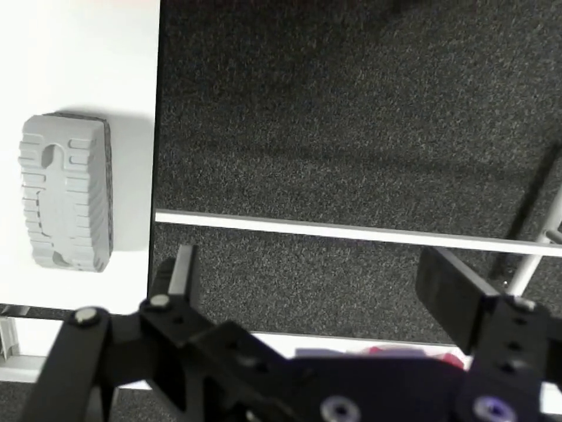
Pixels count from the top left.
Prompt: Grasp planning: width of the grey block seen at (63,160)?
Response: 0.067 meters

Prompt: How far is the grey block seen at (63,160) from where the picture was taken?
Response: 0.304 meters

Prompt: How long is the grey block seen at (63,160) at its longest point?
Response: 0.132 meters

